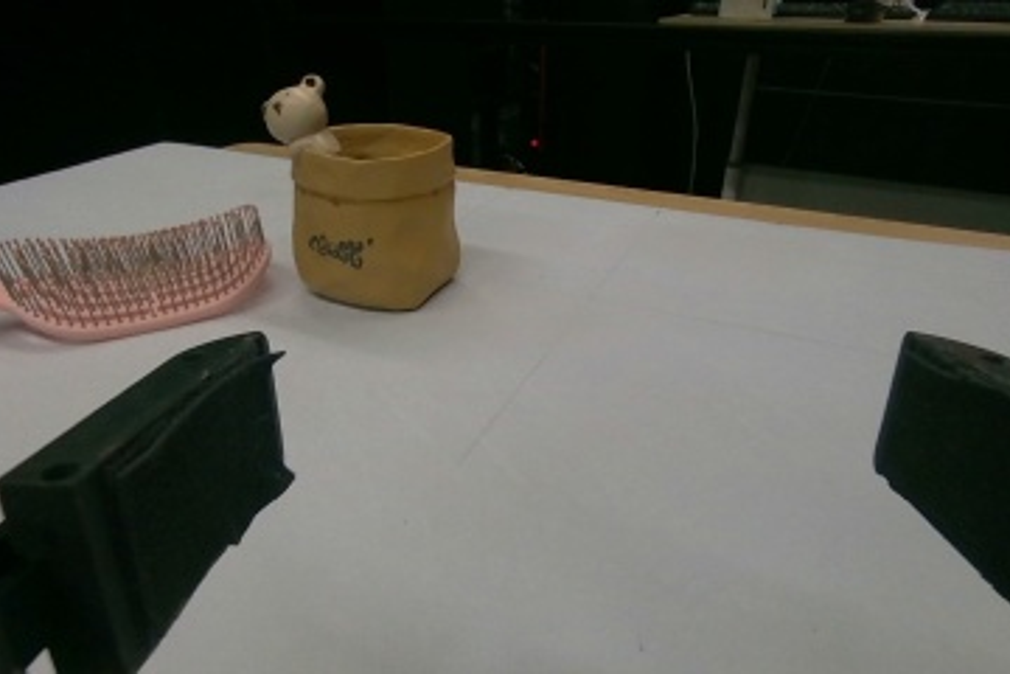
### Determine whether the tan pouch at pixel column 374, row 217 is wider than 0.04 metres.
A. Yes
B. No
A

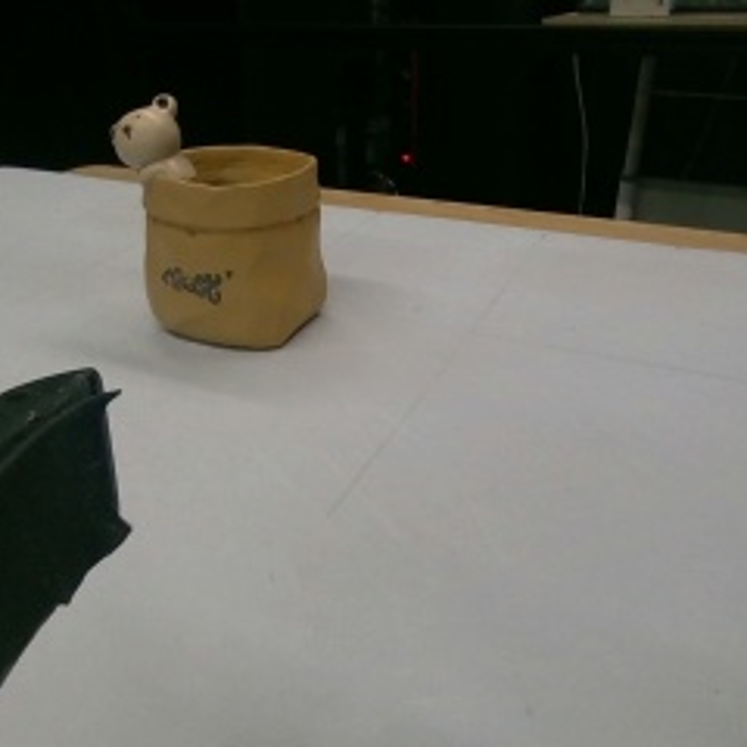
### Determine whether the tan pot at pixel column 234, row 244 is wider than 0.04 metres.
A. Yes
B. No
A

